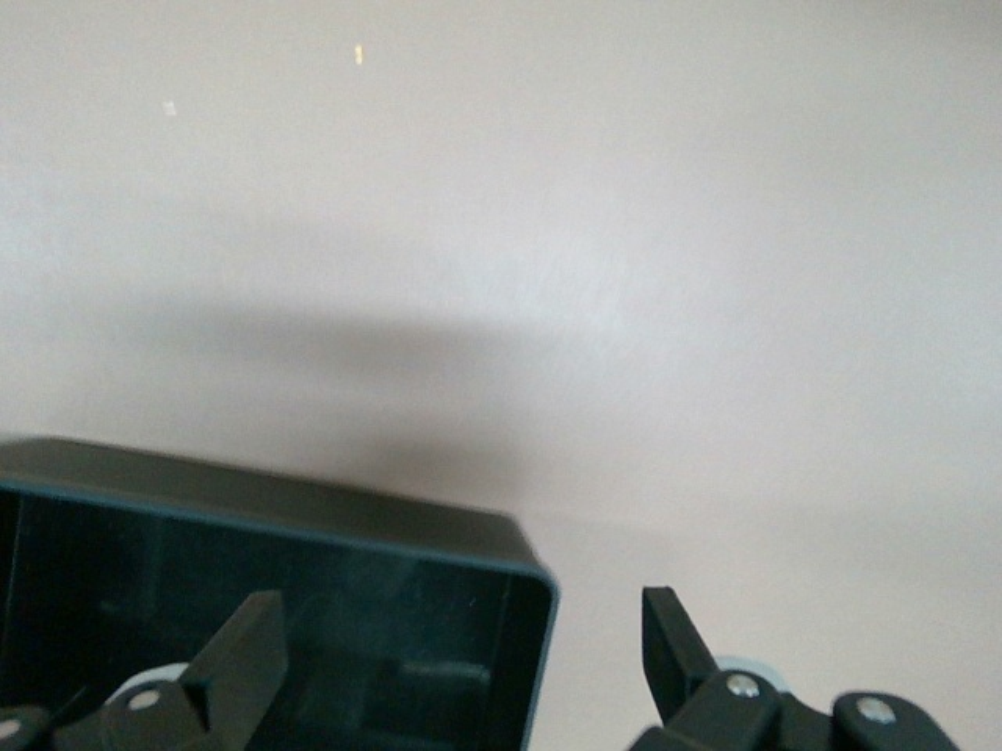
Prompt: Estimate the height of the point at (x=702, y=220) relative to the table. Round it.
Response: About 0 cm.

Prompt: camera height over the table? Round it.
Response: About 37 cm.

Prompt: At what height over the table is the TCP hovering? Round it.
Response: About 21 cm.

